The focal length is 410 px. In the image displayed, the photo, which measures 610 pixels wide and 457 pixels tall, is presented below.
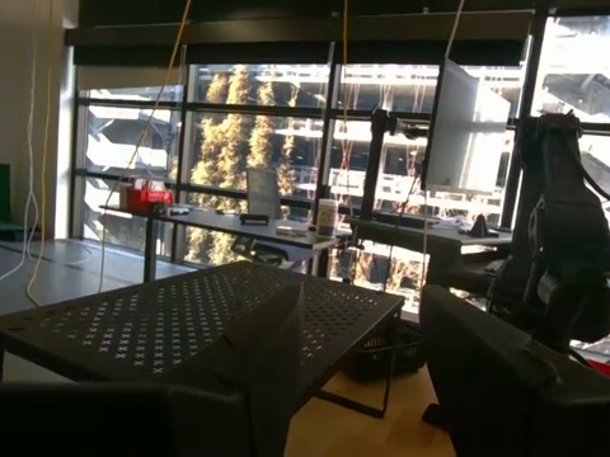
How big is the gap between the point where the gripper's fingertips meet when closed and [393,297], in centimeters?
37.8

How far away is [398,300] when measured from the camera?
467 millimetres

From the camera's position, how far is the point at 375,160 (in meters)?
1.485

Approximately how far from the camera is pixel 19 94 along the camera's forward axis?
4.194 meters

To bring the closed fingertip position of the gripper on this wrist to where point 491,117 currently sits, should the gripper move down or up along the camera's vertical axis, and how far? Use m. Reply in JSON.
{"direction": "up", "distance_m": 0.424}

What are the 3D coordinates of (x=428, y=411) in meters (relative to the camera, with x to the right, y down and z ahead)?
(0.156, 0.231, 0.507)

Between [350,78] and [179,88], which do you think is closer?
[350,78]

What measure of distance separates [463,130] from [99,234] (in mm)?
4115

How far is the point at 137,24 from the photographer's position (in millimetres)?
4028

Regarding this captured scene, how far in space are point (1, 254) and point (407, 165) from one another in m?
3.706

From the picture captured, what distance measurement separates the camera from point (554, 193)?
482 millimetres

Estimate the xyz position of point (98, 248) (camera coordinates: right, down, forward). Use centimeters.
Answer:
(-208.9, 20.0, 424.8)

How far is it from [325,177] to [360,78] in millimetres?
830

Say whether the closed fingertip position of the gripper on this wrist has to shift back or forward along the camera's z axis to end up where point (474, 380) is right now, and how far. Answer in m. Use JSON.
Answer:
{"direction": "back", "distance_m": 0.035}

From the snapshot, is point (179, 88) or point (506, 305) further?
point (179, 88)

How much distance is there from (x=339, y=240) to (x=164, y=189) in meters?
1.219

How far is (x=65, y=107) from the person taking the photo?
14.513ft

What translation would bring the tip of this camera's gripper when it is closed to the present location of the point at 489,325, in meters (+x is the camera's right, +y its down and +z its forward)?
(0.021, -0.001, -0.030)

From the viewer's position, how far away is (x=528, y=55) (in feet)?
9.298

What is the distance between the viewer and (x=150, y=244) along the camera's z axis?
295.5 centimetres

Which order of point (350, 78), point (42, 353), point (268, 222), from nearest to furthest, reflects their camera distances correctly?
1. point (42, 353)
2. point (268, 222)
3. point (350, 78)

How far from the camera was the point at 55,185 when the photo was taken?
439.9cm

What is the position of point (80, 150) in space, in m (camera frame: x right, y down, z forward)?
(-2.405, -0.840, 4.512)

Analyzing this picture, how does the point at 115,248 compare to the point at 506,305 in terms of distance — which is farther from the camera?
the point at 115,248

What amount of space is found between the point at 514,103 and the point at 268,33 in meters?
2.033

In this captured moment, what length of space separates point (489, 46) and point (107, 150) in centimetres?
372.9

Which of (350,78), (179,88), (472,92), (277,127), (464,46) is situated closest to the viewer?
(472,92)
